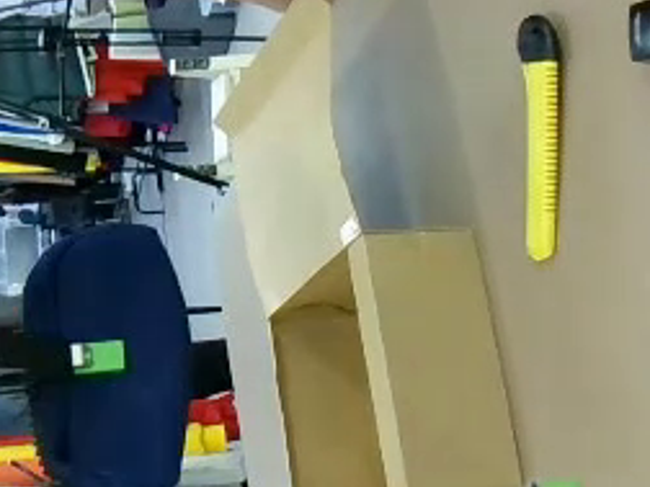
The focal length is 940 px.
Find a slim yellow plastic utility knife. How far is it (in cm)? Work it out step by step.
Pixel: (537, 37)
Edge pixels: (537, 16), (549, 255)
Size in pixels = √((549 − 537)² + (255 − 16)²) = 239 px
True size ≈ 14.2 cm
Depth = focal length × true size / size in pixels = 940 × 14.2 / 239 = 55.8 cm
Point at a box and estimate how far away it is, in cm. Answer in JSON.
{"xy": [377, 315], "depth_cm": 58.9}
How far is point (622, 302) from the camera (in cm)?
48.4
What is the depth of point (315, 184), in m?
0.681
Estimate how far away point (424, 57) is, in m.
0.690
